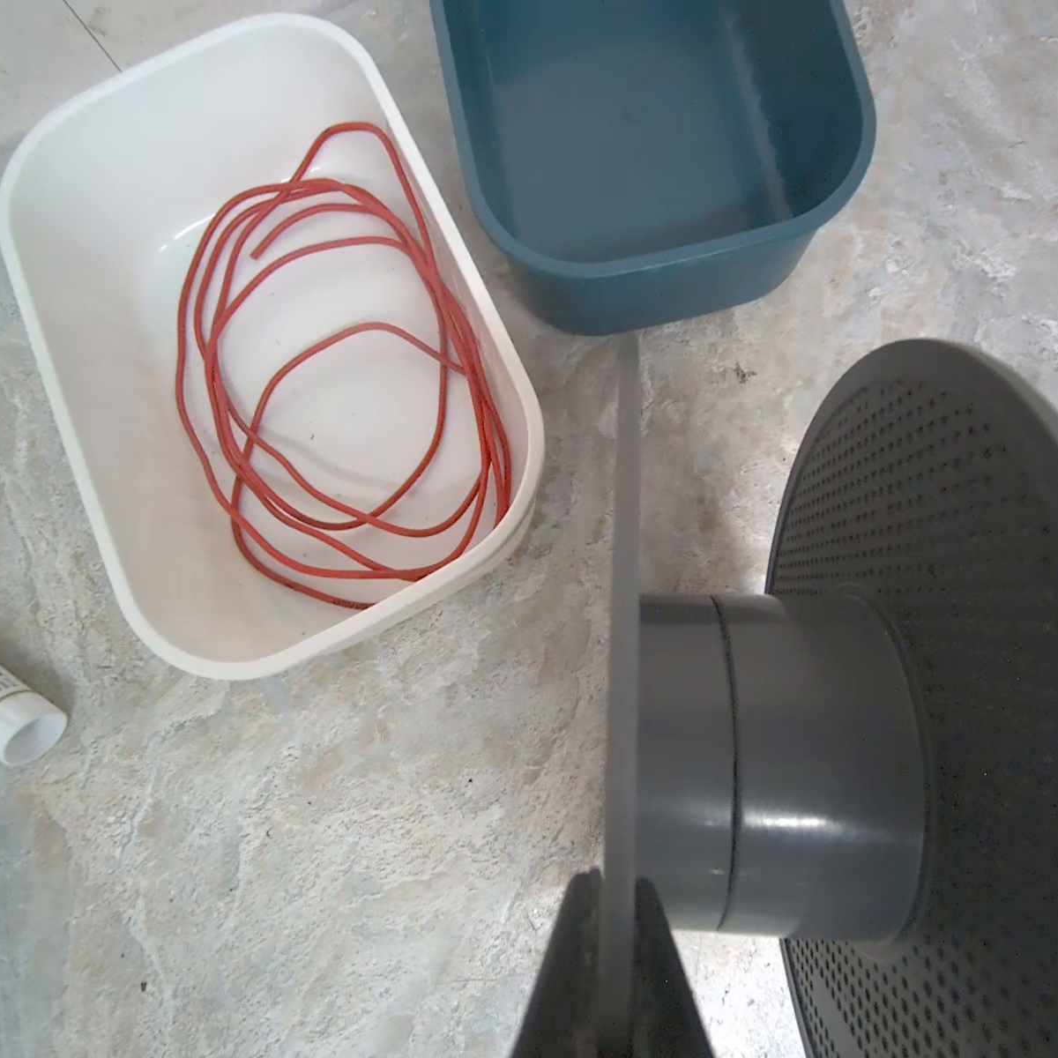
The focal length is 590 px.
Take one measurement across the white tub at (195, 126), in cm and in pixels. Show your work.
Actual span ≈ 24.9 cm
Edge pixels: (132, 68), (385, 627)
Apparent span = √((385 - 132)² + (627 - 68)²) = 614 px
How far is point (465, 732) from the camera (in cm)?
26.1
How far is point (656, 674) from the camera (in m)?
0.129
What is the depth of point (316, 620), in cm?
26.5
